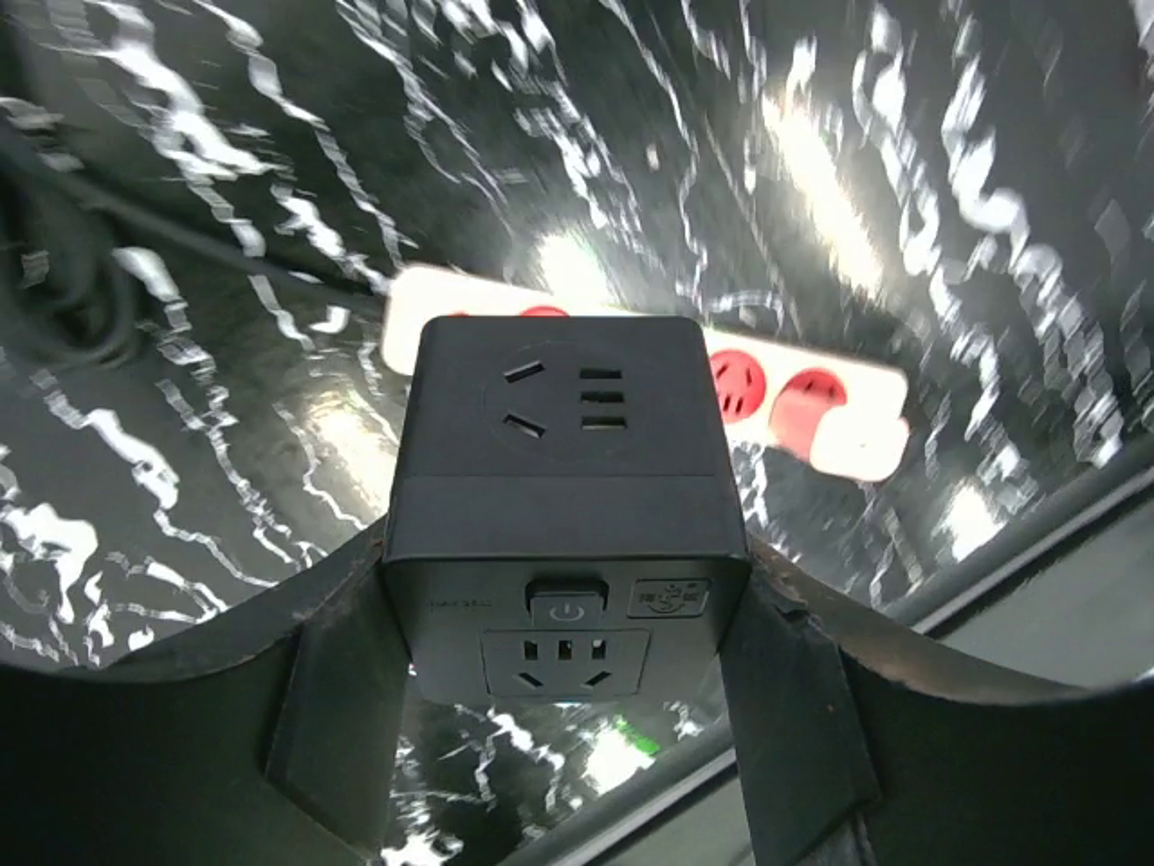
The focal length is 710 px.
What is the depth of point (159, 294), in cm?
29.9
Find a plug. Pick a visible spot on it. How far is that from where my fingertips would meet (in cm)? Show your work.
Where the fingertips would meet: at (570, 531), depth ~ 14.9 cm
Plug: at (567, 558), depth ~ 10.7 cm
Ahead = object depth - fingertip depth = 10.7 - 14.9 = -4.2 cm
Right of the fingertips ~ 0.0 cm
Down from the fingertips ~ -0.1 cm
Total distance = sqrt(ahead**2 + right**2 + down**2) = sqrt((-4.2)**2 + 0.0**2 + (-0.1)**2) = 4.2 cm
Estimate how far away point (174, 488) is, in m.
0.321
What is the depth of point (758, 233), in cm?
34.2
